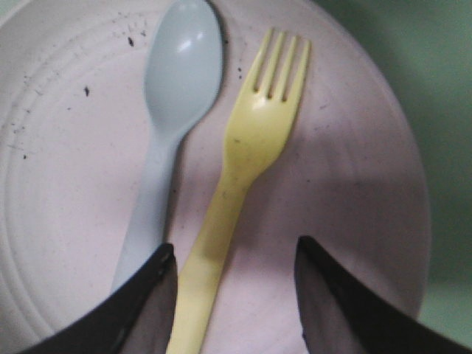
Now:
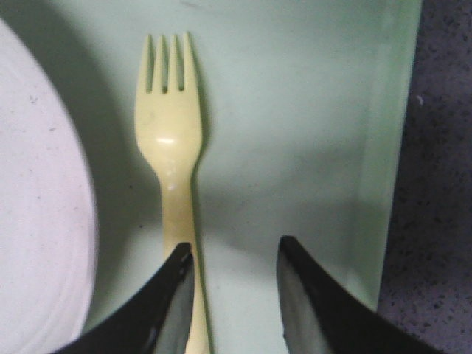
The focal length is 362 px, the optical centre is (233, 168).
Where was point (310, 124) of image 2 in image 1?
out of view
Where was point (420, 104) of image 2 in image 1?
out of view
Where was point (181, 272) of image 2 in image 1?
on the gripper
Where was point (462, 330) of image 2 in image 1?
out of view
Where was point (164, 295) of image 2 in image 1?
on the gripper
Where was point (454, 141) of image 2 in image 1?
out of view
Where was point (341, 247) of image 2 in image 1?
out of view
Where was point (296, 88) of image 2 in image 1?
out of view
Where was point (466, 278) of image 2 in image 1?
out of view
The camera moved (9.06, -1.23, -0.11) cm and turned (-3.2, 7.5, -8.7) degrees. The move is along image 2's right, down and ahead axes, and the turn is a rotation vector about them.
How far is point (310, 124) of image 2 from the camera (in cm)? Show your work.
Same point in image 1: out of view, so can't triangulate
Depth ≈ 14.4 cm
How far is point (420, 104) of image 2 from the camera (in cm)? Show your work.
Same point in image 1: out of view, so can't triangulate
Depth ≈ 14.3 cm
